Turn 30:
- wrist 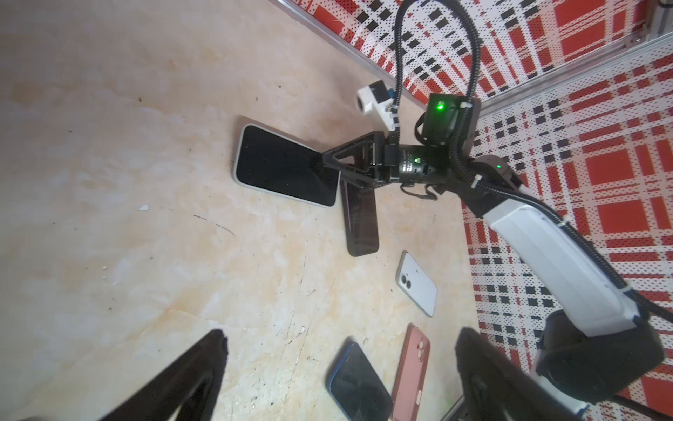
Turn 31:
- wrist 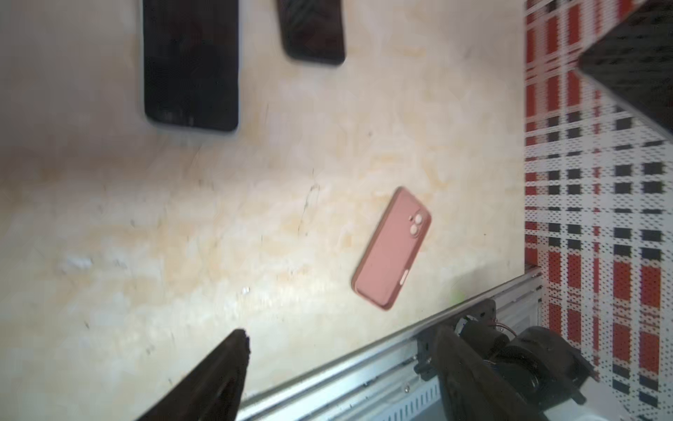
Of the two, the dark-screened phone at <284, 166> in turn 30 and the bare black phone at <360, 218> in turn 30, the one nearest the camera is the dark-screened phone.
